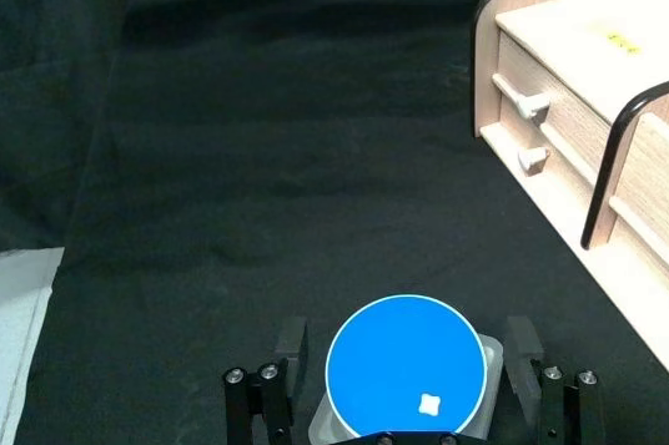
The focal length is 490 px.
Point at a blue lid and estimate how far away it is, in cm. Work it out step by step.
Location: (405, 363)
Endpoints: (326, 368), (485, 361)
Size in the image = sqrt((485 - 326)**2 + (368 - 361)**2) = 159 px
Actual size ~ 5.3 cm
Distance from the camera = focal length * actual size / size in the image = 490 * 5.3 / 159 = 16.3 cm
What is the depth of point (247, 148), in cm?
34.0
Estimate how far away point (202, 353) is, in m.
0.23
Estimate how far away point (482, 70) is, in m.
0.29
